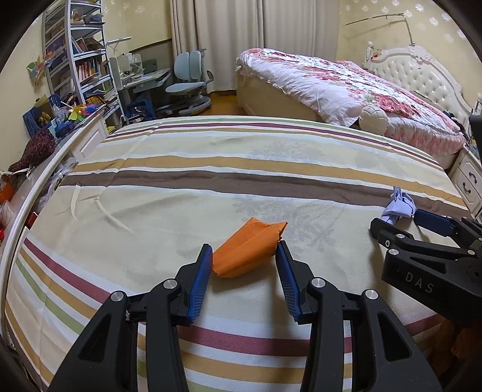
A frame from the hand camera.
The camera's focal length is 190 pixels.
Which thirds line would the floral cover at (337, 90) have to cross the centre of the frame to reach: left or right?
Left.
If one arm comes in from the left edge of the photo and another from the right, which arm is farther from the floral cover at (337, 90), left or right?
Left.
